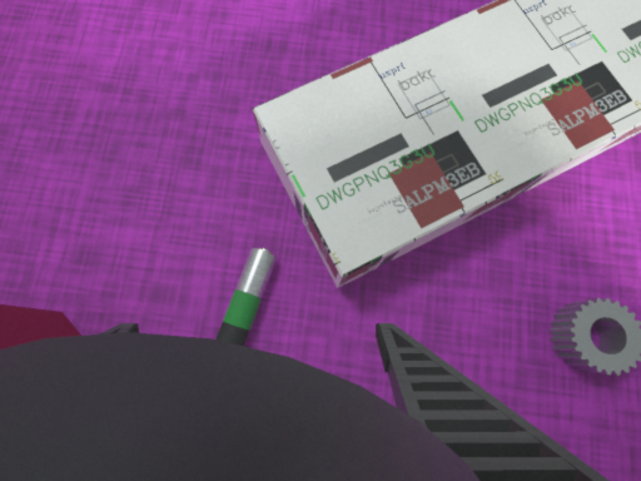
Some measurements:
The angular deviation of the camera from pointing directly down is 14°.
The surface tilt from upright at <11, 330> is 0°.
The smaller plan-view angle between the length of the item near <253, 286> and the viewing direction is 16°.
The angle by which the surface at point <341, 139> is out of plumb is 90°.
